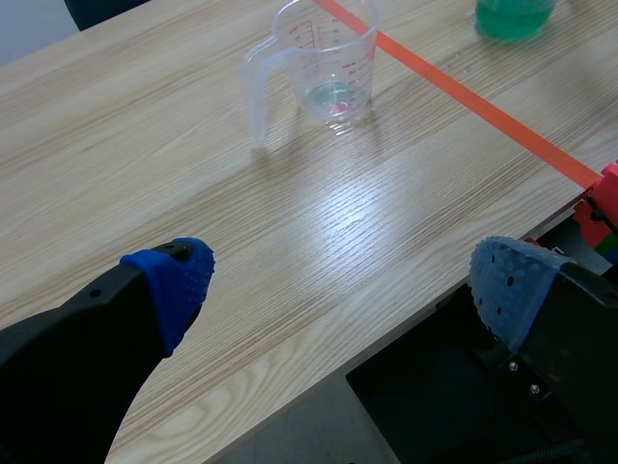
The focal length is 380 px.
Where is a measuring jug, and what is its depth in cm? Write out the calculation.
Location: (326, 58)
Edge pixels: (243, 71), (372, 71)
Size in the image = 372 - 243 = 129 px
True size ~ 11.3 cm
Distance = focal length * true size / size in the image = 380 * 11.3 / 129 = 33.3 cm
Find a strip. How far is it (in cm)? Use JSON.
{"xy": [572, 168], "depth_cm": 30.9}
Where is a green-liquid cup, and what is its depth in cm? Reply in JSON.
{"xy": [507, 19], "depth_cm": 38.5}
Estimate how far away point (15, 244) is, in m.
0.35
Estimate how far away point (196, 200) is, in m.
0.35
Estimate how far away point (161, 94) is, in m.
0.44
